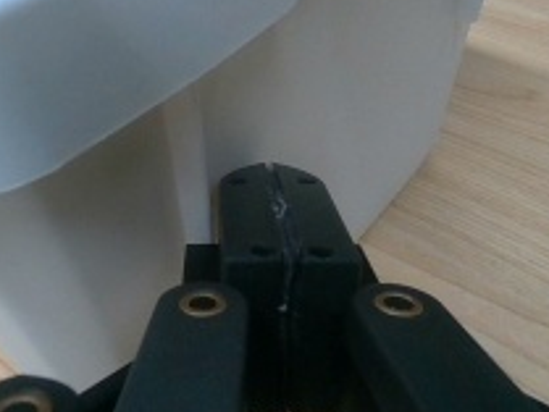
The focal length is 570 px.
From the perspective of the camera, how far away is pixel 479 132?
229mm

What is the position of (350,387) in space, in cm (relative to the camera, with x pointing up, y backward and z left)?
(-2.5, -8.1, -1.0)

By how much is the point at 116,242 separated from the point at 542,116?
0.201 m

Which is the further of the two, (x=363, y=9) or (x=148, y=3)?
(x=363, y=9)

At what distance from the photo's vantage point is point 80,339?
92 mm

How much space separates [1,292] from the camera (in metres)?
0.082

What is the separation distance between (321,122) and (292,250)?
0.167 feet

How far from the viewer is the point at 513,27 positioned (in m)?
0.277

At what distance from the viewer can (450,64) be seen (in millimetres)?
189

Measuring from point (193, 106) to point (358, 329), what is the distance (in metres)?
0.039

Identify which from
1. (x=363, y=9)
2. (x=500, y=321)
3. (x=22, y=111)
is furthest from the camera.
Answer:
(x=500, y=321)

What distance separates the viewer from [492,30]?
0.904ft

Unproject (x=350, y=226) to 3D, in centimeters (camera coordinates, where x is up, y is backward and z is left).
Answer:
(-0.6, -18.3, -2.3)

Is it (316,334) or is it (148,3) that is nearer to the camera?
(148,3)

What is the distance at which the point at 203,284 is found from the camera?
0.074 metres

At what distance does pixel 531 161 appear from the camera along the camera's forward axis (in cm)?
21.8

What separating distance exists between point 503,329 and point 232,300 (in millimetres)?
125

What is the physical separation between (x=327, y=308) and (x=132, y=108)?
1.46 inches

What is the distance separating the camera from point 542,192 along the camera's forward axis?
20.7 centimetres

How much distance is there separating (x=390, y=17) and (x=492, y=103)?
0.421 feet

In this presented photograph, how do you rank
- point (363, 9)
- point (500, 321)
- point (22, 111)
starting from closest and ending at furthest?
point (22, 111) < point (363, 9) < point (500, 321)

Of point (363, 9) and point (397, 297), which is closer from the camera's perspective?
point (397, 297)

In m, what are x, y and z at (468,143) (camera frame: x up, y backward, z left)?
(0.024, -0.225, -0.073)
